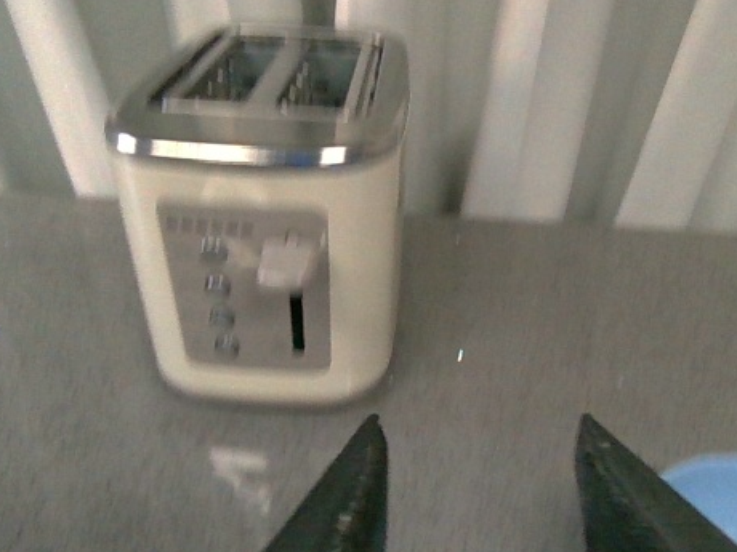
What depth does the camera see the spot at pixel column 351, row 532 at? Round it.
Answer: It's about 0.07 m away.
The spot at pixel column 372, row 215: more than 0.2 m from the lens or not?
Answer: Yep.
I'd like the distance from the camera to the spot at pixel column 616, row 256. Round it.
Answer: The depth is 0.60 m.
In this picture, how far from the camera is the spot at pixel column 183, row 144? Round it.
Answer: Roughly 0.31 m from the viewpoint.
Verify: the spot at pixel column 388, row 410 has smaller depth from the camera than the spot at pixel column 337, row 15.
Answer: Yep.
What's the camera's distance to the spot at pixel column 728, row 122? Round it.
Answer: The camera is 0.56 m from the spot at pixel column 728, row 122.
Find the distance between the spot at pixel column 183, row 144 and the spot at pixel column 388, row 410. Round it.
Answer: The distance is about 0.21 m.
